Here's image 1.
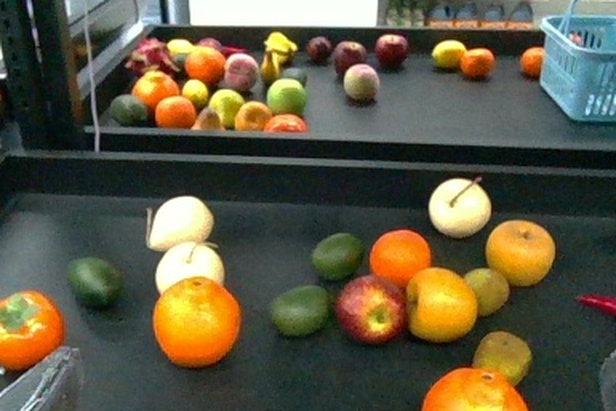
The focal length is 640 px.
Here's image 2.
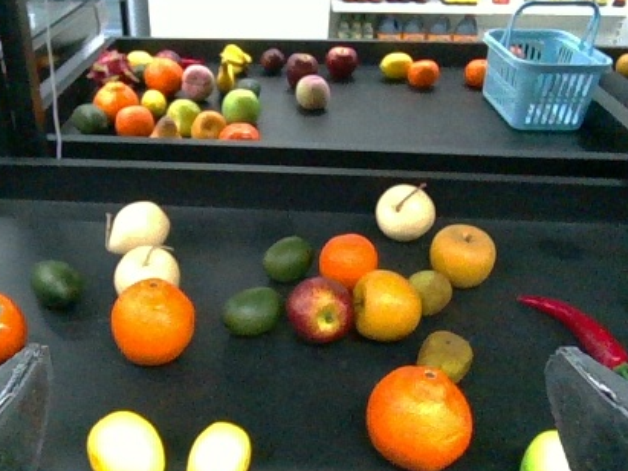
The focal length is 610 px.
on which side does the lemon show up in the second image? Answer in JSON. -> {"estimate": "left"}
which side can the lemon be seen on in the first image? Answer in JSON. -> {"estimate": "right"}
